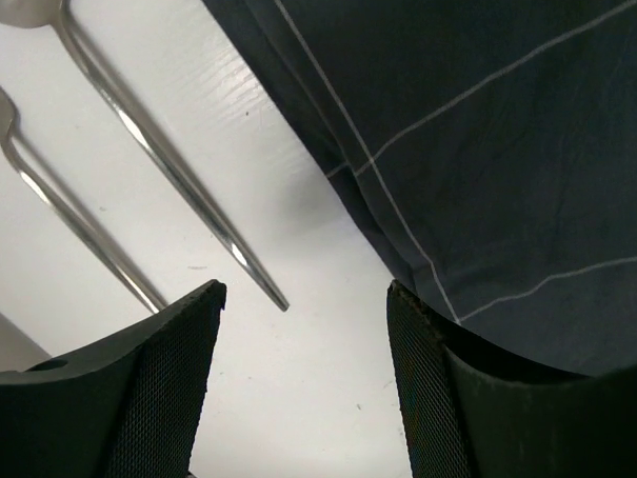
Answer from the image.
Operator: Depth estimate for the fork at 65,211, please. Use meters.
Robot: about 0.216 metres
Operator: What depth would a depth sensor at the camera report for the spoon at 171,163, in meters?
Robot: about 0.187 metres
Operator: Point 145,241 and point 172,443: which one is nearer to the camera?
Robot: point 172,443
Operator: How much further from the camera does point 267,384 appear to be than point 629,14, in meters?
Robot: about 0.150 metres
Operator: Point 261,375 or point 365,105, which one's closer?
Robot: point 365,105
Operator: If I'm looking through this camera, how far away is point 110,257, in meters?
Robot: about 0.229 metres
